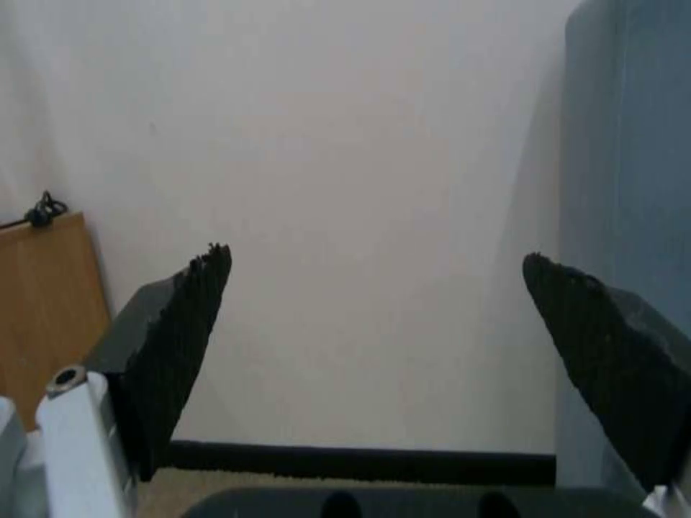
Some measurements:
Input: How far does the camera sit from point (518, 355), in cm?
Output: about 57.6 cm
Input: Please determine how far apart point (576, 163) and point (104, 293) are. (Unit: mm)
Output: about 837 mm
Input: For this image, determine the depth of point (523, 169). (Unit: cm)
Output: about 51.6 cm
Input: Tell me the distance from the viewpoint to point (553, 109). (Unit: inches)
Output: about 19.3 in
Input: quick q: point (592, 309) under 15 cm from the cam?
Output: yes
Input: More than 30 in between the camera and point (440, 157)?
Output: no
